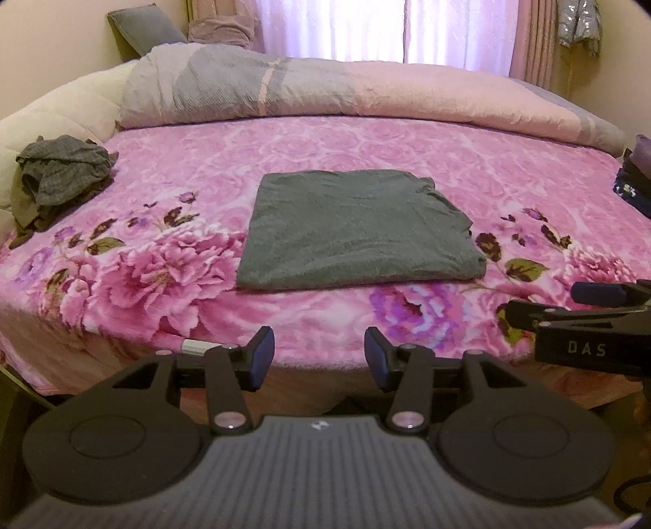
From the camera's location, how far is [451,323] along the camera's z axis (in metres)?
0.29

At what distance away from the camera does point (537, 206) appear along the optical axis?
46.1cm

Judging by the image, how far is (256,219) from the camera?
0.41m

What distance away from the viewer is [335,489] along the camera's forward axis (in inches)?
1.76

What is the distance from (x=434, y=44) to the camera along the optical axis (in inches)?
53.97

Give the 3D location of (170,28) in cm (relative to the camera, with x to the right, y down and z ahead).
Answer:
(-70.2, -111.0, 95.4)

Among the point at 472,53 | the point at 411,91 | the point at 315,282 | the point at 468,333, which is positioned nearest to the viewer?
the point at 468,333

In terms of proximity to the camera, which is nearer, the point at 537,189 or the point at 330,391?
the point at 330,391

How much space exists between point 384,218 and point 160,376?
38.5 centimetres

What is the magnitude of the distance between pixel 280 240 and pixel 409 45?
5.725 ft

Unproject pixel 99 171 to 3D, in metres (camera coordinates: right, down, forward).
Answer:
(-0.494, -0.213, 0.519)

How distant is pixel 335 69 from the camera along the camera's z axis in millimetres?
868

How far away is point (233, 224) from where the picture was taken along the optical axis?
42.7cm

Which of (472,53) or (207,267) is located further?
(472,53)

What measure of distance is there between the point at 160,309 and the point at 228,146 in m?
0.48

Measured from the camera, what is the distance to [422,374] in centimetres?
8.2

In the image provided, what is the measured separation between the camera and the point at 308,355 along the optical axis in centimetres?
28.2

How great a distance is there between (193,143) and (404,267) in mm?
640

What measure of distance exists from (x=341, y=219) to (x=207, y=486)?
397mm

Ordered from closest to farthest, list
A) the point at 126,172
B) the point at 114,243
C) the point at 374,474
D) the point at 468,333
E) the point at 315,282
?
the point at 374,474
the point at 468,333
the point at 315,282
the point at 114,243
the point at 126,172

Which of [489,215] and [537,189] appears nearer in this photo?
[489,215]

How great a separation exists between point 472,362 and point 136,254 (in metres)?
0.43

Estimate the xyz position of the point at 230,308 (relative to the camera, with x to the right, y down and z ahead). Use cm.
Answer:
(-9.8, 4.5, 31.8)
